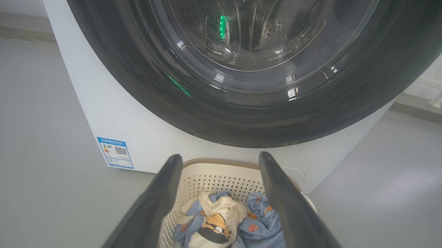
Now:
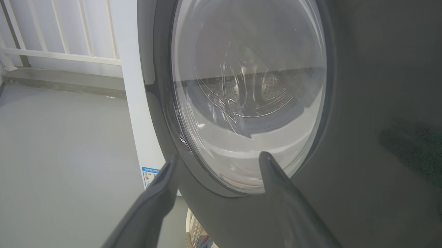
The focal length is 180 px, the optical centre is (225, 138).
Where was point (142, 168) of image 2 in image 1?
[98, 139]
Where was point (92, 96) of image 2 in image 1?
[50, 45]
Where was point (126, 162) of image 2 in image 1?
[88, 129]
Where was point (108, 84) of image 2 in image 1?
hidden
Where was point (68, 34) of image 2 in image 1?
out of view
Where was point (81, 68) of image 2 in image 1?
[35, 9]
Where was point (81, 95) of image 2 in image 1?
[37, 44]
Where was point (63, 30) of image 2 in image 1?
out of view
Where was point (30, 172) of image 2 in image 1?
out of view
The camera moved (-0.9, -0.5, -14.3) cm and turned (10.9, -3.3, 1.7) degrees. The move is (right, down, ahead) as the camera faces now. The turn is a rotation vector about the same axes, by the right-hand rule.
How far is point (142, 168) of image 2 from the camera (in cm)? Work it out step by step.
In image 1: (98, 139)
Lens distortion: small
Without the rotation = (98, 139) rotated by (-10.9, 3.3, -1.7) degrees = (111, 177)
Shift in x = 111 - 142 = -31 px
Pixels from centre = 111 - 225 = -114 px
Depth = (focal length * move right - pixels from centre * move ahead) / shift = (180 * (-0.9) - (-114) * (-14.3)) / (-31) = (-162 - 1630.2) / (-31) = -1792.2 / (-31) = 57.8 cm
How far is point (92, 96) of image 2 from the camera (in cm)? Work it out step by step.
In image 1: (50, 45)
Lens distortion: too large to triangulate
Estimated depth: about 128.9 cm
